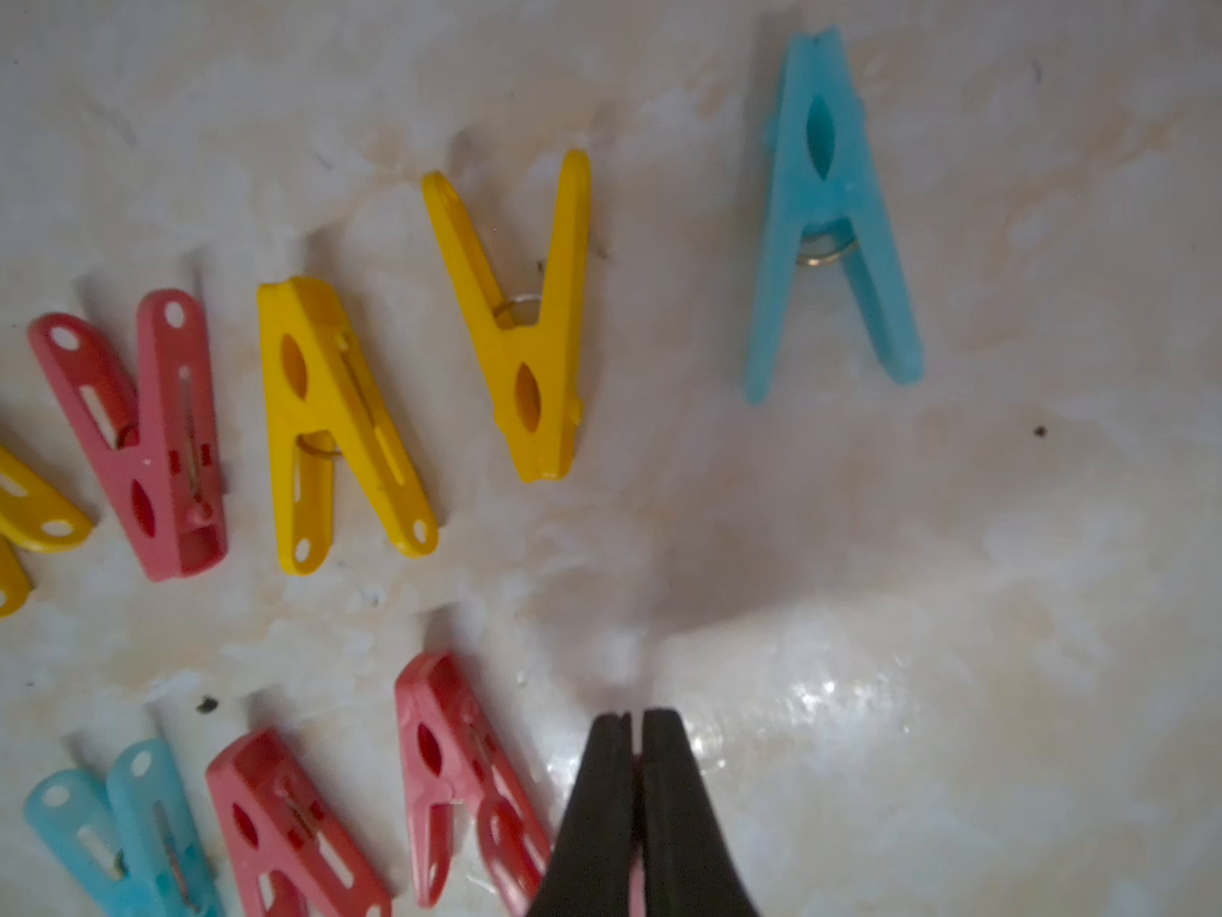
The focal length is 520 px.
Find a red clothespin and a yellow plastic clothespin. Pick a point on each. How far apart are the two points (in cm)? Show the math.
Red clothespin: pixel (453, 761), depth ≈ 11.1 cm
Yellow plastic clothespin: pixel (530, 357), depth ≈ 9.6 cm
Offset across the image ≈ 8.0 cm
Depth offset = 11.1 - 9.6 = 1.5 cm
Total distance = sqrt(offset across the image^2 + depth offset^2) = sqrt(8.0^2 + 1.5^2) = 8.1 cm
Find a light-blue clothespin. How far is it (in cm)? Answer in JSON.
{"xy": [132, 842], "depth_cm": 12.4}
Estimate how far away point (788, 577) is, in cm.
11.0
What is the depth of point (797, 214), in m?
0.088
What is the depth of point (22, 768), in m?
0.138
